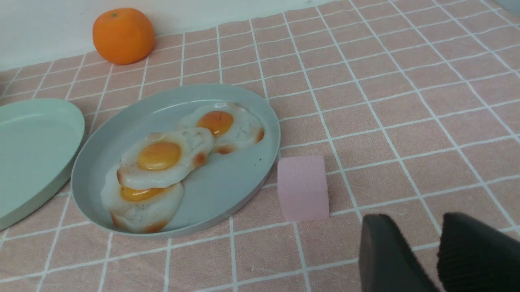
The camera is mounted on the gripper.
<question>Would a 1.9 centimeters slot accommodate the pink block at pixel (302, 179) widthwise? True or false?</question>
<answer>False</answer>
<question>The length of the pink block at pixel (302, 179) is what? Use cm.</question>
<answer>Maybe 5 centimeters.</answer>
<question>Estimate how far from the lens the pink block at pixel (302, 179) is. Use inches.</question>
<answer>10 inches.</answer>
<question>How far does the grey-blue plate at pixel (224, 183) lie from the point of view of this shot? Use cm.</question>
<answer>Its depth is about 31 centimeters.</answer>
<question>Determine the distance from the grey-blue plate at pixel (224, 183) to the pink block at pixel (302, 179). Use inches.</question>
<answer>About 3 inches.</answer>
